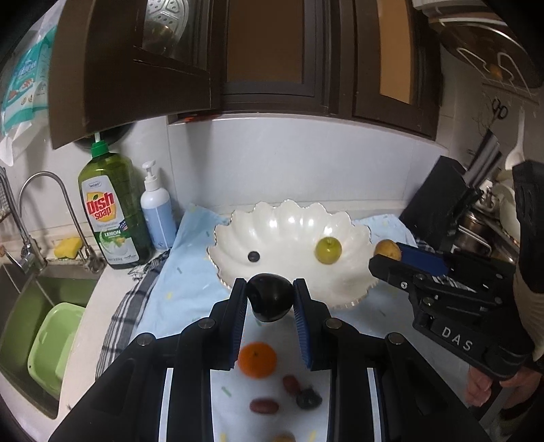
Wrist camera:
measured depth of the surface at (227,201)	43.8 cm
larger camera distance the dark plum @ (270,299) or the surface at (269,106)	The surface at (269,106)
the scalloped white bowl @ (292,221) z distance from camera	43.8 cm
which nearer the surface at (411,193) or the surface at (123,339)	The surface at (123,339)
